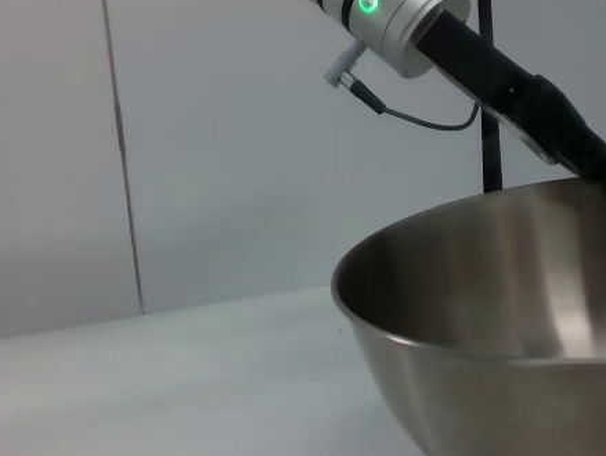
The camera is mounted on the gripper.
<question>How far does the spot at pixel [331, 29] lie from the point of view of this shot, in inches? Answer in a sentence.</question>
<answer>The distance from the camera to the spot at pixel [331, 29] is 35.6 in.</answer>
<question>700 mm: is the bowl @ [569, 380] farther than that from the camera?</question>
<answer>No</answer>
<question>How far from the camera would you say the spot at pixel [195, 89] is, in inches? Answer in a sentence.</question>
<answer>Relative to the camera, the spot at pixel [195, 89] sits at a depth of 34.4 in.</answer>
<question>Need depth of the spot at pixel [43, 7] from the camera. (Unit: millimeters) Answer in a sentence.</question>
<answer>The range from the camera to the spot at pixel [43, 7] is 824 mm.</answer>
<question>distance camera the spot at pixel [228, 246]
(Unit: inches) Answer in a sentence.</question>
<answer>In camera coordinates, the spot at pixel [228, 246] has a depth of 35.9 in.</answer>
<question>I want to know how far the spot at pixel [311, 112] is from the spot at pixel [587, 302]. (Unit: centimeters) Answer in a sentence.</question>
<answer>As the crow flies, the spot at pixel [311, 112] to the spot at pixel [587, 302] is 47.3 cm.</answer>
